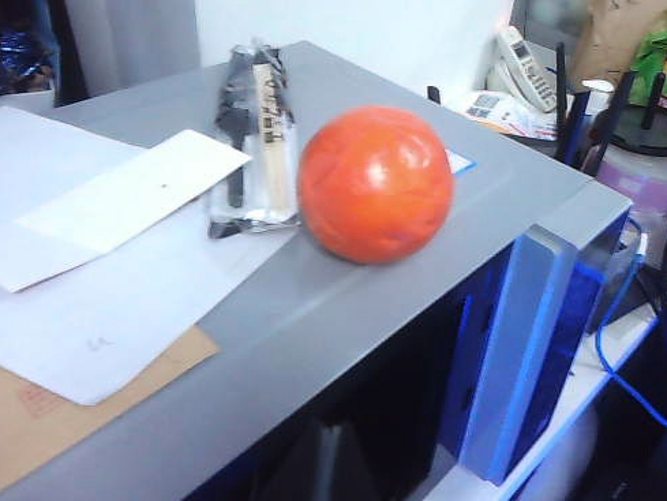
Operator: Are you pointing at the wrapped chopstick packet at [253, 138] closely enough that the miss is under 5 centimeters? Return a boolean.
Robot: False
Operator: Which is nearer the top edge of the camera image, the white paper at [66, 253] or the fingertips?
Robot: The white paper at [66, 253].
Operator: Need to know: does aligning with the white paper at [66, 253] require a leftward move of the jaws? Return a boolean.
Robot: True
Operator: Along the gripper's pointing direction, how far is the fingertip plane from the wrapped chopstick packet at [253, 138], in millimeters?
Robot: 281 millimeters.
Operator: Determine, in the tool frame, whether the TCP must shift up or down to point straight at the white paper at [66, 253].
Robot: Down.
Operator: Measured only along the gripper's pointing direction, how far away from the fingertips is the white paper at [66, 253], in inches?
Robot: 6.8 inches.
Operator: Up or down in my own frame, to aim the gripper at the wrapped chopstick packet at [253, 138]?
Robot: Down.
